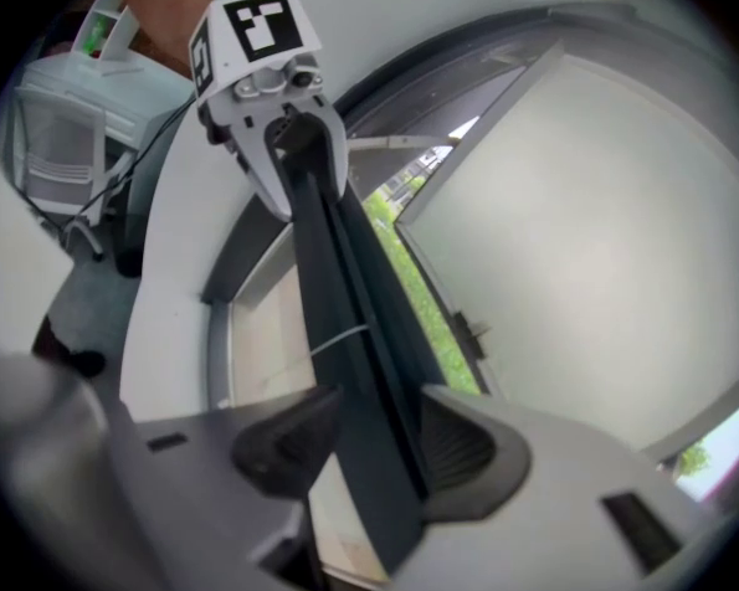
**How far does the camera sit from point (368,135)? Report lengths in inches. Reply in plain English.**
Somewhere near 13.6 in.

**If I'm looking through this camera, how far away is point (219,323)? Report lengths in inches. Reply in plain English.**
It's 24.5 in away.

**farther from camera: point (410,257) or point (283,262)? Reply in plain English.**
Point (283,262) is farther.

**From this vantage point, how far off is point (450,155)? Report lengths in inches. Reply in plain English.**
About 15.9 in.

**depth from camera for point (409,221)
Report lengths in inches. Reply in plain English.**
I'd say 22.1 in.

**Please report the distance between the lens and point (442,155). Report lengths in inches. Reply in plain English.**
I'd estimate 16.7 in.

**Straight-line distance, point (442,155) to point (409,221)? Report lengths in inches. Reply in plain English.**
approx 8.6 in

